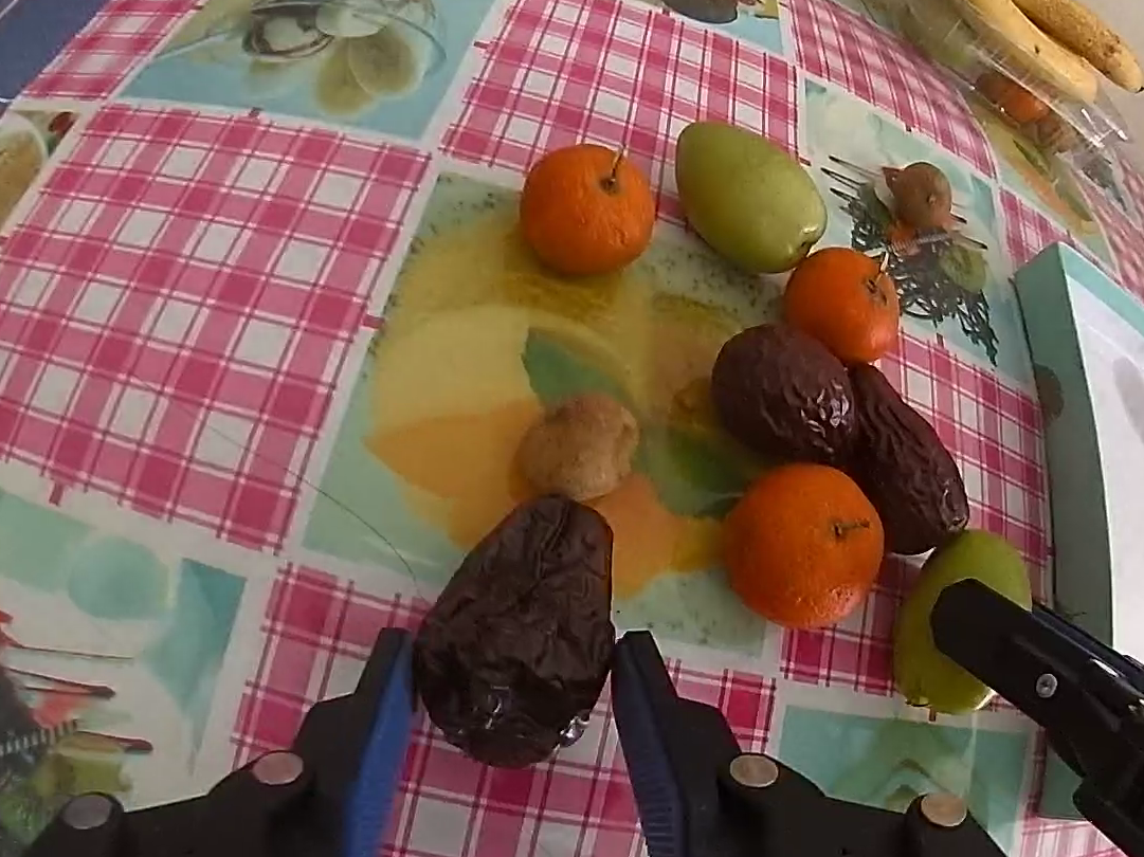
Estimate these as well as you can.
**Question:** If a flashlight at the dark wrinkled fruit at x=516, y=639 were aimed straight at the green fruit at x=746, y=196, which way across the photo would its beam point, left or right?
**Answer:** right

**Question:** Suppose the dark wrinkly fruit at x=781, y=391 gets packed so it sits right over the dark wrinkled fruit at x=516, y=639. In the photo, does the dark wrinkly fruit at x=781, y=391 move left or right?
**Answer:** left

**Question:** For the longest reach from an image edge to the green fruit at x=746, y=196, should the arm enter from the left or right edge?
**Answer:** left

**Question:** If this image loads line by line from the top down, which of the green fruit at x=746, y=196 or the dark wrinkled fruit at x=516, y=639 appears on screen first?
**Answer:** the green fruit

